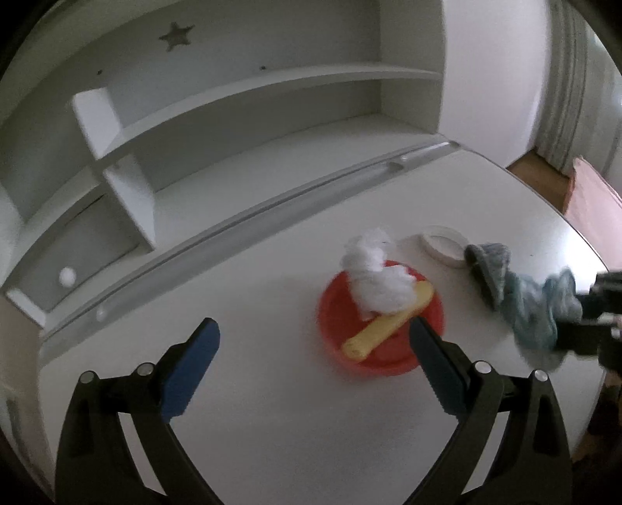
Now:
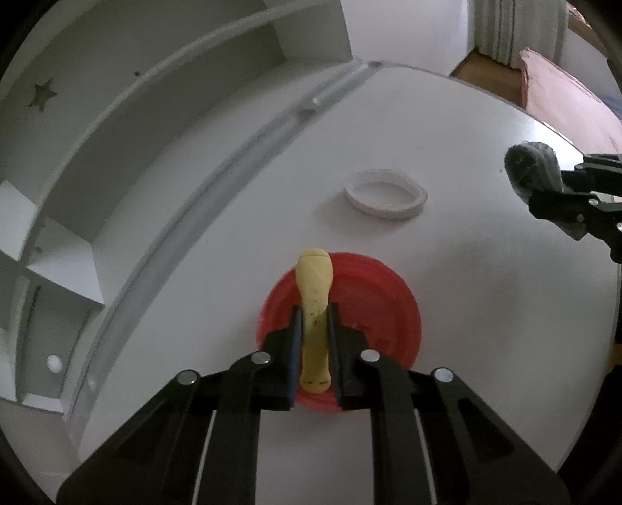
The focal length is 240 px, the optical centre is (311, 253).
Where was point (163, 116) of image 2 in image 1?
[268, 117]
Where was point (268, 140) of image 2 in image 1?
[361, 176]
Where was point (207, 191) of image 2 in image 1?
[299, 195]
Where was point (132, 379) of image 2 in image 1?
[158, 324]
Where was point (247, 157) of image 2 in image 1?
[340, 182]
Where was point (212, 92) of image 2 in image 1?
[315, 116]
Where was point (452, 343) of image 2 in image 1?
hidden
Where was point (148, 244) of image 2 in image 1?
[226, 215]
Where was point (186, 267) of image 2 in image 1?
[265, 246]
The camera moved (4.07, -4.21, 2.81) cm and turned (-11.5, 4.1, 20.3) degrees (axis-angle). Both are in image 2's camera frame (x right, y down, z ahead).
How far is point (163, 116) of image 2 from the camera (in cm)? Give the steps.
Match in image 1: (268, 117)
Lens distortion: too large to triangulate
Estimated depth ~ 25.8 cm
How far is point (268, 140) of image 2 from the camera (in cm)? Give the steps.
Match in image 1: (361, 176)
Lens distortion: too large to triangulate
Estimated depth ~ 22.9 cm
